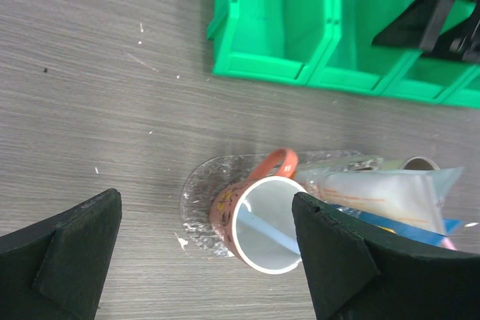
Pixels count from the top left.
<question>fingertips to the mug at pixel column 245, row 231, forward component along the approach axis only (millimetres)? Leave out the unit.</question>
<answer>51</answer>
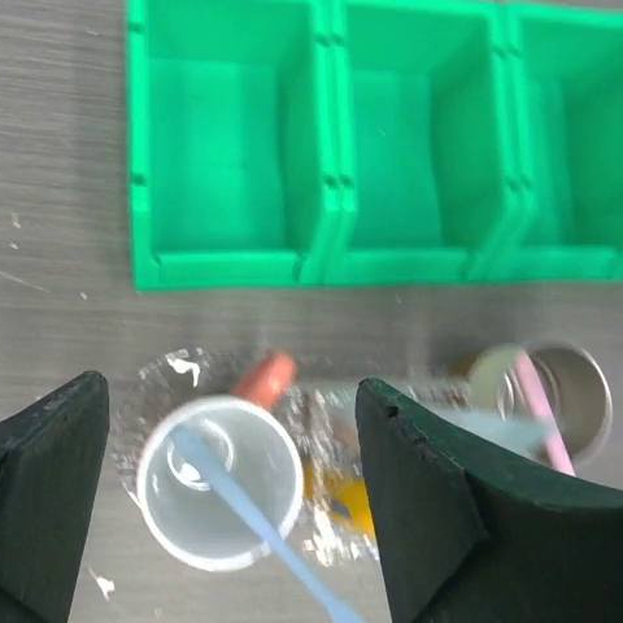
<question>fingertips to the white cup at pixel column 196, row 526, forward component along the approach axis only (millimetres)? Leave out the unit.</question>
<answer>19</answer>
